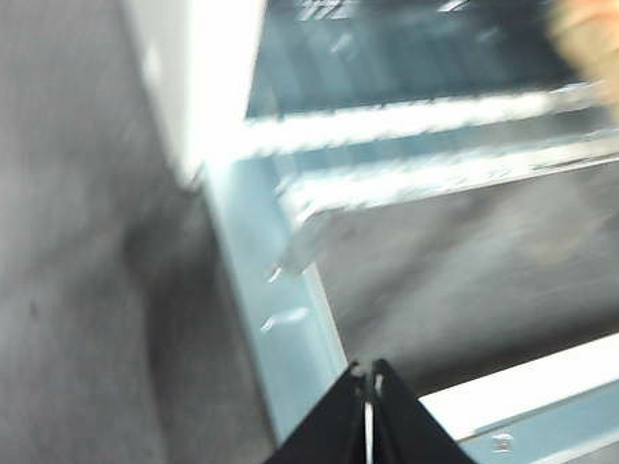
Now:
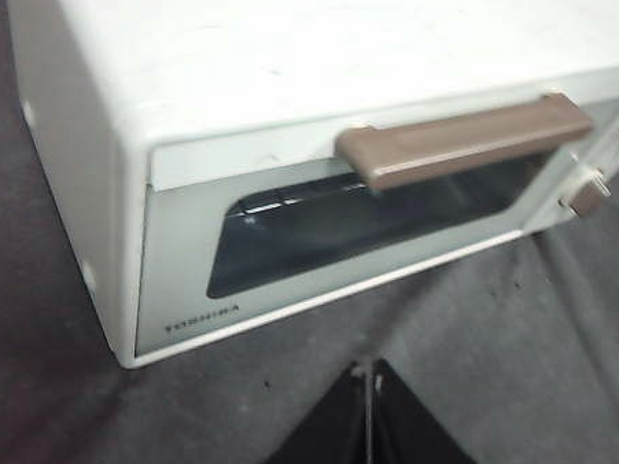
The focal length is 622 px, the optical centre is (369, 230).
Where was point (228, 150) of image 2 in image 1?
out of view
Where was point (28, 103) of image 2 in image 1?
out of view
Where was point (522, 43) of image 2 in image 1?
out of view
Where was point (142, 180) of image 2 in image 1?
out of view
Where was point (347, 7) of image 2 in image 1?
out of view
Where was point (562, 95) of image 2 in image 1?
out of view
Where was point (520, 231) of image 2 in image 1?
out of view
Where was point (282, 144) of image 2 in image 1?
out of view
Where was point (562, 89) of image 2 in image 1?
out of view
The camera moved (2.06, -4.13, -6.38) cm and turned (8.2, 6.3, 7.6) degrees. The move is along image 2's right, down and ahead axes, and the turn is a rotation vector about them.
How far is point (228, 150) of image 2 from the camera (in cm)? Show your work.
Same point in image 1: out of view, so can't triangulate
Estimated depth ~ 22.4 cm
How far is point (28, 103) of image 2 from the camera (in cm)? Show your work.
Same point in image 1: out of view, so can't triangulate
Estimated depth ~ 38.8 cm
